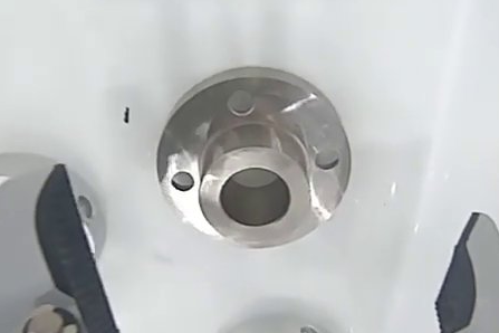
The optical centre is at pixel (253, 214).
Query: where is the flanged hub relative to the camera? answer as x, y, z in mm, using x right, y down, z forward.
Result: (-3, -12, 144)
